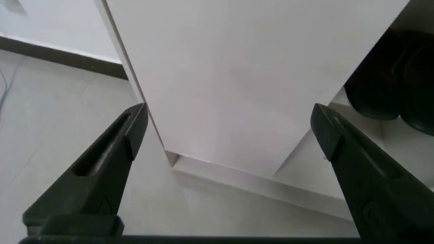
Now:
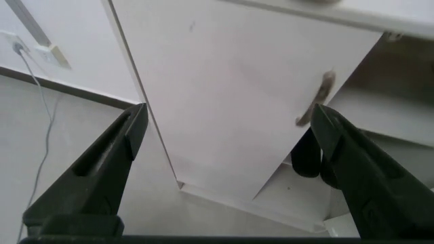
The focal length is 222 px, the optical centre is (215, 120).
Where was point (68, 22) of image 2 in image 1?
out of view
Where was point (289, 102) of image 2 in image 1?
out of view
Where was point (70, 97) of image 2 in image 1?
[35, 62]
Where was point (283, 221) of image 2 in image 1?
[313, 207]
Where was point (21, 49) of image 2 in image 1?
out of view
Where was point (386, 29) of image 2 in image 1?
out of view
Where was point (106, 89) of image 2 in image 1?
[76, 42]
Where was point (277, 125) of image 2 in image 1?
out of view
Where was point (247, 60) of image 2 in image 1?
out of view
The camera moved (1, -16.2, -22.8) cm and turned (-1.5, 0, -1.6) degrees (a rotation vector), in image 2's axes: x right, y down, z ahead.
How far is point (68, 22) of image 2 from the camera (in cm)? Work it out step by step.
Match in image 1: out of view, so can't triangulate
Depth ≈ 72.2 cm
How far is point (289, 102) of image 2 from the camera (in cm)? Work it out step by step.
Match in image 1: out of view, so can't triangulate
Depth ≈ 30.0 cm
